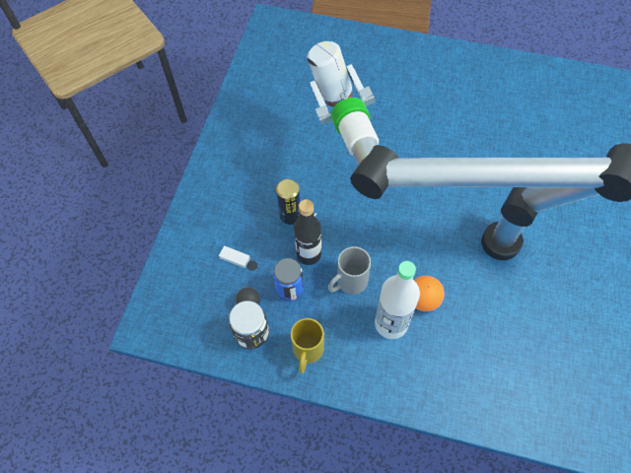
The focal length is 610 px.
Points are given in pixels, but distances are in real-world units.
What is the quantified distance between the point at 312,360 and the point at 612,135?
1.001 metres

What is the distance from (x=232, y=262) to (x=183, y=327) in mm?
189

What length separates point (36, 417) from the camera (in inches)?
81.07

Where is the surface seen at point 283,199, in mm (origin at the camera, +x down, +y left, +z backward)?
(-85, 73, -1396)

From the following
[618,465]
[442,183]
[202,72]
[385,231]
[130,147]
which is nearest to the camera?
[442,183]

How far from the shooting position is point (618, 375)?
132.4cm

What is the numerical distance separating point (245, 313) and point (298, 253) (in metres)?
0.215

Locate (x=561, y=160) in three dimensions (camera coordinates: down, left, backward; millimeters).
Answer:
(-136, -437, -1082)

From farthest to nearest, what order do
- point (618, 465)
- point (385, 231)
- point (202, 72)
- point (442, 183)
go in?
point (202, 72)
point (385, 231)
point (618, 465)
point (442, 183)

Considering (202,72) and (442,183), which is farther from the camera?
(202,72)

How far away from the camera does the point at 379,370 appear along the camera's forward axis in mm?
1337

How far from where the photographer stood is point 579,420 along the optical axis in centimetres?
128.3

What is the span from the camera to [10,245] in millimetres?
2358

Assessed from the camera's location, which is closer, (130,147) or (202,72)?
(130,147)

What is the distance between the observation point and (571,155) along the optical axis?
1588 millimetres

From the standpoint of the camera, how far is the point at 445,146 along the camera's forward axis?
5.271ft

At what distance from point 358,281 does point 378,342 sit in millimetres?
146

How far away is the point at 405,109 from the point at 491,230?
42.9 cm

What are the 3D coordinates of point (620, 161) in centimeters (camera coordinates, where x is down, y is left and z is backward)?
(-13.0, -52.6, -105.2)

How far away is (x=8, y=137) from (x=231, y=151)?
58.21 inches

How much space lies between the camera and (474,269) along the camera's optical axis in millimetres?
1444

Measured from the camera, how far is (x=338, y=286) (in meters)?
1.398
